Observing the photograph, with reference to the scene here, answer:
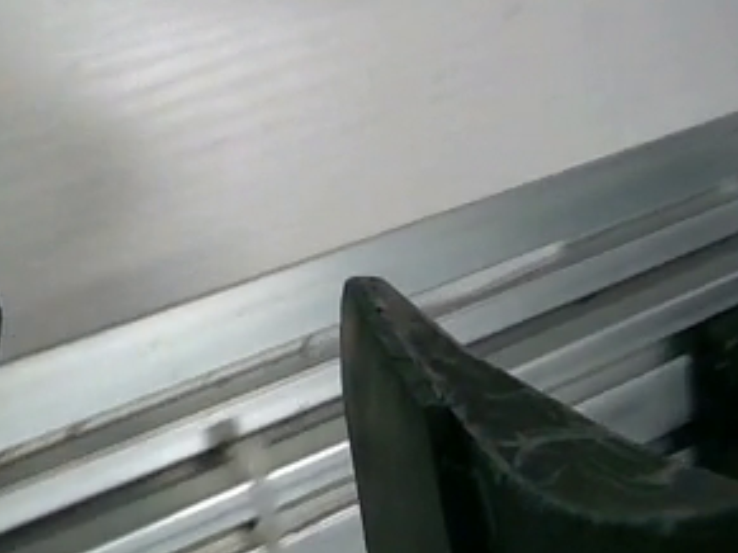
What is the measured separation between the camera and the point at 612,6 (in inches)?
9.46

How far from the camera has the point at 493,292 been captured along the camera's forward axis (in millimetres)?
251

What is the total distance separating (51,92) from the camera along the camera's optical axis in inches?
6.99

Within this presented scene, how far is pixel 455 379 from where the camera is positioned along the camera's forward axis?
10.5 centimetres

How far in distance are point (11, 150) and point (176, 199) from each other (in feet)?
0.12

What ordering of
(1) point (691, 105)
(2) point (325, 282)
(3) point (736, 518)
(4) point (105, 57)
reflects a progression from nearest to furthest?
(3) point (736, 518) < (4) point (105, 57) < (2) point (325, 282) < (1) point (691, 105)

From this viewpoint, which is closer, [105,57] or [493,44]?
[105,57]

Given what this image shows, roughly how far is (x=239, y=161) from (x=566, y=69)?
8.5cm

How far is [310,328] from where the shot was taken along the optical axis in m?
0.23

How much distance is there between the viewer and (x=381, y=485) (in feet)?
0.39

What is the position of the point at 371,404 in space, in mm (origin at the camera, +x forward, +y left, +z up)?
(124, 0, -15)

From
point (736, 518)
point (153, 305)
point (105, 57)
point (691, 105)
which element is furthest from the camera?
point (691, 105)

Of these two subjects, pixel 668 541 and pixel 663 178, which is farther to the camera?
pixel 663 178

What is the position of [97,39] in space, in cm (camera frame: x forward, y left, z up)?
(17.9, 5.1, 4.4)

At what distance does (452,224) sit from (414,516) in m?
0.14

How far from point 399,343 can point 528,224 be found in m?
0.14

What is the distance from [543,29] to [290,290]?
0.08 meters

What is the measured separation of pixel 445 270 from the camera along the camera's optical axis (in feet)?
0.79

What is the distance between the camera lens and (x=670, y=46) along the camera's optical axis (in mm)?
254

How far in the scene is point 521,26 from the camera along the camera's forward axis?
0.750 feet

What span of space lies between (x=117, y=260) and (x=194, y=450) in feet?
0.16

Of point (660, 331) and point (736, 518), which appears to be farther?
point (660, 331)

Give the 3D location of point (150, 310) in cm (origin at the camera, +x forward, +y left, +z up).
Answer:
(20.3, 4.5, -0.7)
